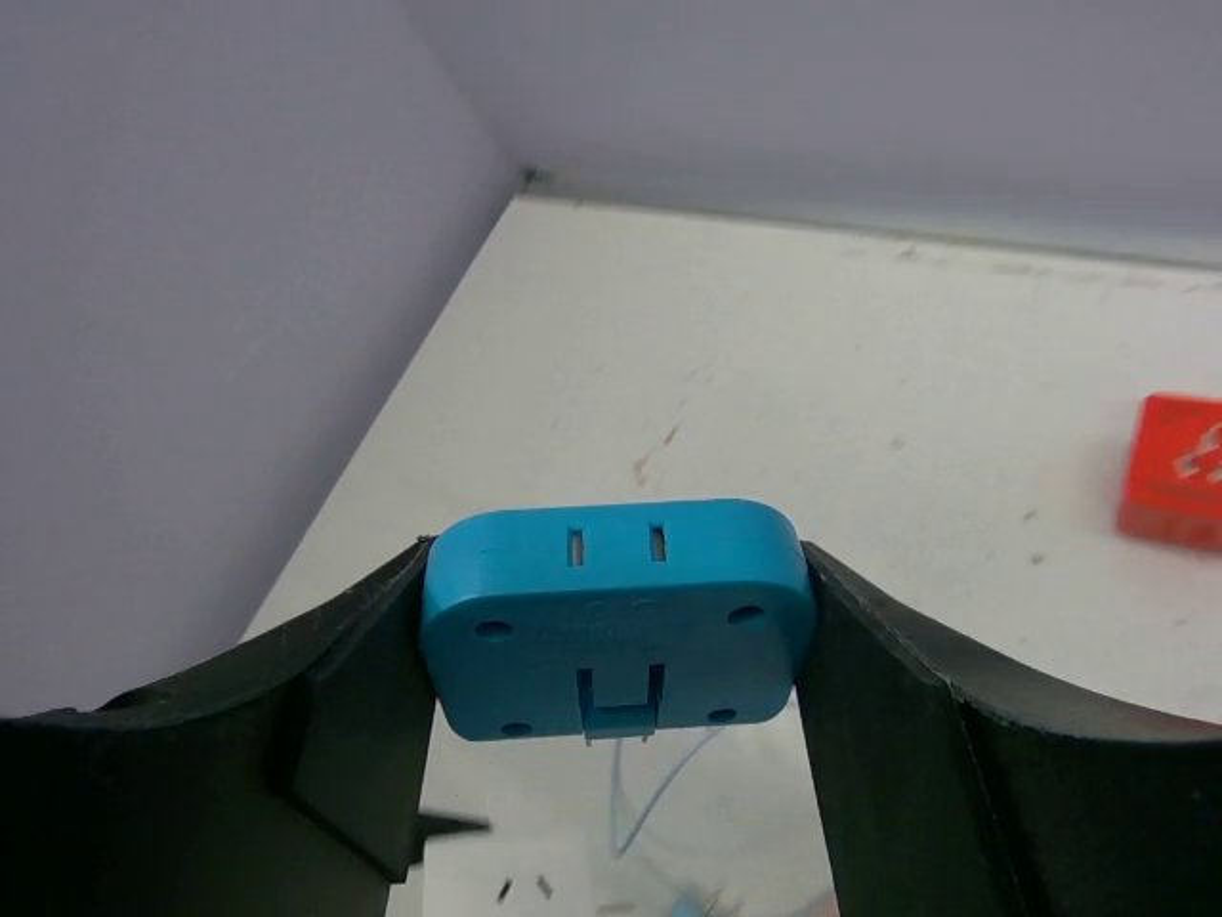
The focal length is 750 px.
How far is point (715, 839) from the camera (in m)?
0.428
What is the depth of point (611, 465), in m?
0.575
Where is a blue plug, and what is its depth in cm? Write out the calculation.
Location: (611, 621)
Opposite edges: (420, 631), (816, 610)
Apparent size = √((816 - 420)² + (631 - 610)²) = 397 px
True size ≈ 6.3 cm
Depth = focal length · true size / apparent size = 750 · 6.3 / 397 = 11.9 cm
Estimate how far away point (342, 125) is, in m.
0.651
